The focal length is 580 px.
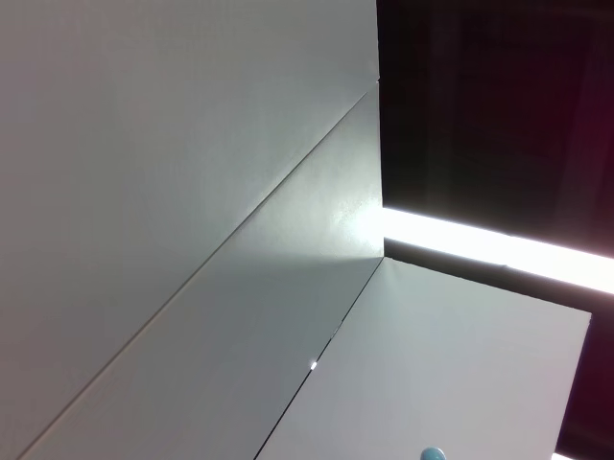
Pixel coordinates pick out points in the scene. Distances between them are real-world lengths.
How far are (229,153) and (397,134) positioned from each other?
7.805 feet

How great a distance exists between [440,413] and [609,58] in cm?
169.6

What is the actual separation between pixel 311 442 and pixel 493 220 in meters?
2.206

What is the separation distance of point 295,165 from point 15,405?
0.464 m

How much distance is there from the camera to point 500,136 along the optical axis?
2569 millimetres

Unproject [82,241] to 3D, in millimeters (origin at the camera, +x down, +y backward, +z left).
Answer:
(8, -514, 191)

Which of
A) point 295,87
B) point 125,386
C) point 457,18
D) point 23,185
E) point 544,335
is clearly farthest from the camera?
point 457,18

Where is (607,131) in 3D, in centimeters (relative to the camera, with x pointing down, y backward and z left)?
(-38.4, -224.7, -117.0)

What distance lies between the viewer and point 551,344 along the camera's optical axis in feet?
3.426

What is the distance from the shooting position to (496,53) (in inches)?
92.56

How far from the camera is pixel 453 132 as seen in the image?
8.918 feet

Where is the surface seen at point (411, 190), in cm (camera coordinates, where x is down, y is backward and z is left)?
(-22.6, -312.2, -59.2)

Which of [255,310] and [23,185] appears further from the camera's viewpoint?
[255,310]

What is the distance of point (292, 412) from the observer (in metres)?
0.976

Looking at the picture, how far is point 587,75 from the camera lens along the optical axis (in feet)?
7.120

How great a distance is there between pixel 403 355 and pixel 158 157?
2.131ft

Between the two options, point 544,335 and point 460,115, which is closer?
point 544,335

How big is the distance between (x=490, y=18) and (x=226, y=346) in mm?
1989

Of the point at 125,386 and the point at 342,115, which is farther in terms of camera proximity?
the point at 342,115

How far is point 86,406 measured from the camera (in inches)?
22.24

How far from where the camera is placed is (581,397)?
2920 millimetres

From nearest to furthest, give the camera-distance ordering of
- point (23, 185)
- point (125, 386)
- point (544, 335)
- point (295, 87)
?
point (23, 185)
point (125, 386)
point (295, 87)
point (544, 335)

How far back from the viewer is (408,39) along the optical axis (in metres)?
2.583
